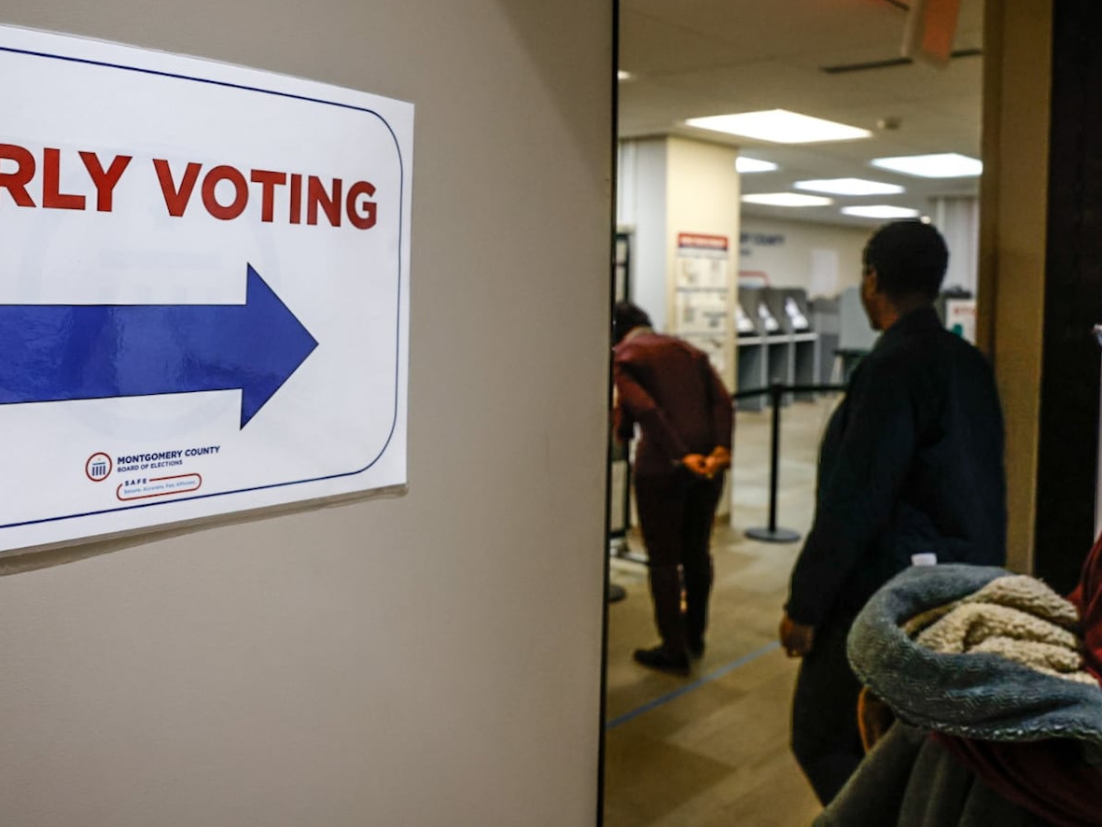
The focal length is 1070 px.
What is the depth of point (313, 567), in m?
1.415
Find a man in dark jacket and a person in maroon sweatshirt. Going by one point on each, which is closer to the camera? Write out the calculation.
Man in dark jacket: at (890, 485), depth ≈ 246.6 cm
Person in maroon sweatshirt: at (673, 472), depth ≈ 442.0 cm
Depths: 246.6 < 442.0
Closer to the camera: man in dark jacket
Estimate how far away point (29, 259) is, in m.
1.169
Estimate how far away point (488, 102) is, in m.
1.595
